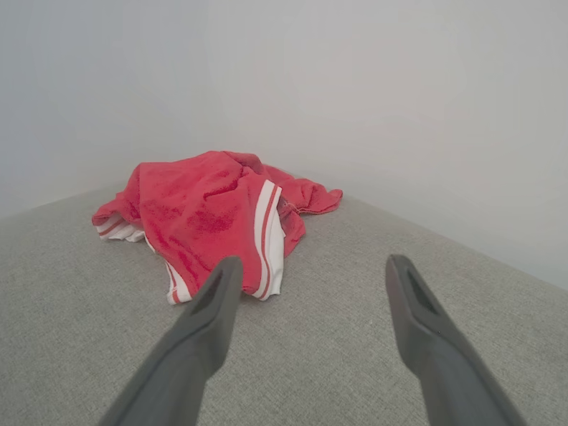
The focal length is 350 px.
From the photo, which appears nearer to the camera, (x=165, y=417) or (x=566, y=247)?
(x=165, y=417)

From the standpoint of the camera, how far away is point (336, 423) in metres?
0.205

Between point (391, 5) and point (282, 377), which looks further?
point (391, 5)

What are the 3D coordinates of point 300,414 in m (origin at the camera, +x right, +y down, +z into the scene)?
(0.010, 0.119, 0.210)

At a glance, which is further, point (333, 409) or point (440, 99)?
point (440, 99)

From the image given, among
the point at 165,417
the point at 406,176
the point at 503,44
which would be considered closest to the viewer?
the point at 165,417

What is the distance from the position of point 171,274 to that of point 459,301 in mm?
247

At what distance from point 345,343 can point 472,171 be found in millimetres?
328

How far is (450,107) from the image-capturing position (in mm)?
450

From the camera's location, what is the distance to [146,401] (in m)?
0.063

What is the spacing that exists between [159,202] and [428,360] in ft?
0.934

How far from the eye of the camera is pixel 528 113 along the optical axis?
39.1 centimetres

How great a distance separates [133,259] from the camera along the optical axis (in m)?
0.340

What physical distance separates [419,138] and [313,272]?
28.7 centimetres

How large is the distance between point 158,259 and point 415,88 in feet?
1.290

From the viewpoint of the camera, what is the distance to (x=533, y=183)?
0.412 metres

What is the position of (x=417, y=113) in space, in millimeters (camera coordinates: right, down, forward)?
(189, -140, 482)

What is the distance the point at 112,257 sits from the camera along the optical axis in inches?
13.53

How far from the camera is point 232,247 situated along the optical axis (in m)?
0.279

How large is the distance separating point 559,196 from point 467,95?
16.6 centimetres

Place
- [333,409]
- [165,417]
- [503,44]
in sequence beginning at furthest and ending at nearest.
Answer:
[503,44], [333,409], [165,417]

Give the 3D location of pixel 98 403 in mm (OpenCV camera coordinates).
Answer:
(-114, 117, 222)

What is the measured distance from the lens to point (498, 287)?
12.25 inches
